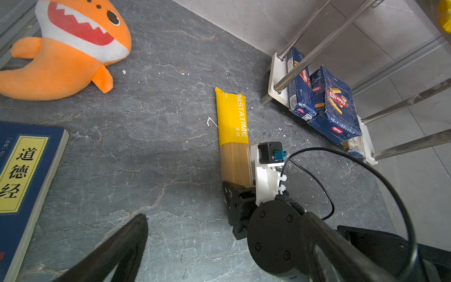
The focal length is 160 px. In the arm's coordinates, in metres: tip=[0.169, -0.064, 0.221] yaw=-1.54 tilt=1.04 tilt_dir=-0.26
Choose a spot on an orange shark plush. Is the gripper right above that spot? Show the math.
Orange shark plush: pixel (85, 41)
Going straight down, the gripper lands at: (167, 227)
Offset right in the image ≈ -0.176 m
Offset up in the image ≈ 0.240 m
Image right, in the arm's axes = (cos(yaw), sin(yaw)) = (cos(-1.54), sin(-1.54)) = (0.031, -1.000)
Image up, in the arm's axes = (-sin(yaw), cos(yaw)) = (1.000, 0.031)
Move = offset right × image right + offset up × image up = -0.176 × (0.031, -1.000) + 0.240 × (1.000, 0.031) = (0.235, 0.183) m
New position = tip + move = (0.169, -0.064) + (0.235, 0.183) = (0.404, 0.119) m
Length of the move = √(0.235² + 0.183²) = 0.298 m
Lined up (within 0.02 m)? 0.298 ≥ 0.02, so no
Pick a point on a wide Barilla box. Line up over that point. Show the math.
Wide Barilla box: pixel (336, 121)
Going straight down, the gripper lands at: (167, 227)
Offset right in the image ≈ 0.377 m
Offset up in the image ≈ 0.226 m
Image right, in the arm's axes = (cos(yaw), sin(yaw)) = (cos(-1.54), sin(-1.54)) = (0.031, -1.000)
Image up, in the arm's axes = (-sin(yaw), cos(yaw)) = (1.000, 0.031)
Move = offset right × image right + offset up × image up = 0.377 × (0.031, -1.000) + 0.226 × (1.000, 0.031) = (0.238, -0.370) m
New position = tip + move = (0.169, -0.064) + (0.238, -0.370) = (0.407, -0.434) m
Length of the move = √(0.238² + (-0.370)²) = 0.440 m
Already lined up (within 0.02 m)? 0.440 ≥ 0.02, so no
